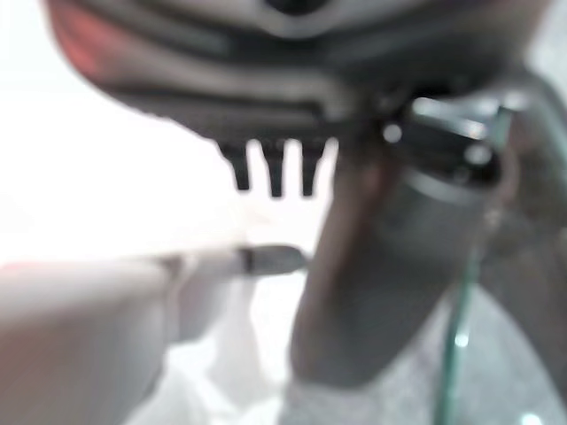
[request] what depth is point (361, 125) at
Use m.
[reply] 0.062 metres.
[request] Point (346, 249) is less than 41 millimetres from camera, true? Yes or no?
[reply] No.
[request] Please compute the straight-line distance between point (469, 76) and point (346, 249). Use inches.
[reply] 1.8 inches.
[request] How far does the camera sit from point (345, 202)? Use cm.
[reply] 7.2 centimetres.
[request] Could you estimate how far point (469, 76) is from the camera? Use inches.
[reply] 2.1 inches.
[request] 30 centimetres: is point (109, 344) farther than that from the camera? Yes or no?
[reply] No.
